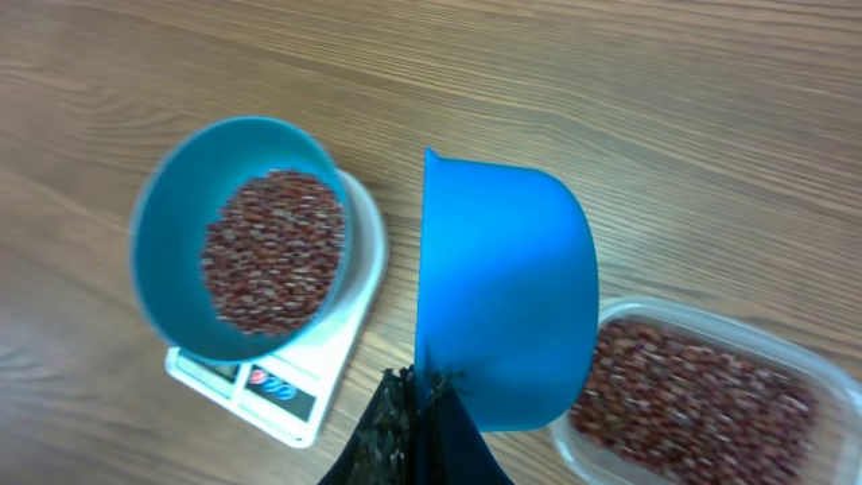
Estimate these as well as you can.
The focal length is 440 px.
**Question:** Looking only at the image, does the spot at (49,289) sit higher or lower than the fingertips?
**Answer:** higher

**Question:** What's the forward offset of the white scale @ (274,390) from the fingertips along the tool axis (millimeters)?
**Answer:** about 202 millimeters

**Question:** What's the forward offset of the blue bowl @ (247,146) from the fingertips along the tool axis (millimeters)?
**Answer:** about 257 millimeters

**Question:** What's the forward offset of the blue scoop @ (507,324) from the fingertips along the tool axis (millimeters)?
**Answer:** about 12 millimeters

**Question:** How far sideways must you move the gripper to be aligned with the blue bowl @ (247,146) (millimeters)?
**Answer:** left by 138 millimeters

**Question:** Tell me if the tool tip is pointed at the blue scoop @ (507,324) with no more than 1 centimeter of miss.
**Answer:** no

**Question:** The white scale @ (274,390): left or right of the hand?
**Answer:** left

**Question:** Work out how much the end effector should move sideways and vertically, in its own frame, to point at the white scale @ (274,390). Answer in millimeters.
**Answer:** left by 127 millimeters; down by 190 millimeters

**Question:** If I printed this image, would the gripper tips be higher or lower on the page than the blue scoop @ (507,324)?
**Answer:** lower

